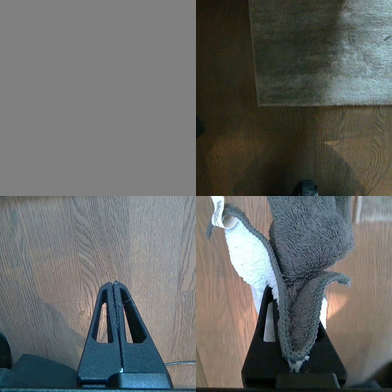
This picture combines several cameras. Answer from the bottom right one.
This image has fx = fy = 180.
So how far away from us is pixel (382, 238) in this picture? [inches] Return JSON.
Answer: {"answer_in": 15.7}
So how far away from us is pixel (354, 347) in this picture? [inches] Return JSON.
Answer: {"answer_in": 20.7}
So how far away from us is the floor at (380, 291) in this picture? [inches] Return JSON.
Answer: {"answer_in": 17.9}
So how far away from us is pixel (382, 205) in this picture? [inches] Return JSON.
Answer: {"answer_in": 14.3}
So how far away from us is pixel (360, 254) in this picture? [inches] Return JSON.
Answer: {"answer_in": 16.1}
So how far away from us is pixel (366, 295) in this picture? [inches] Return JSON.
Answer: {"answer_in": 17.9}
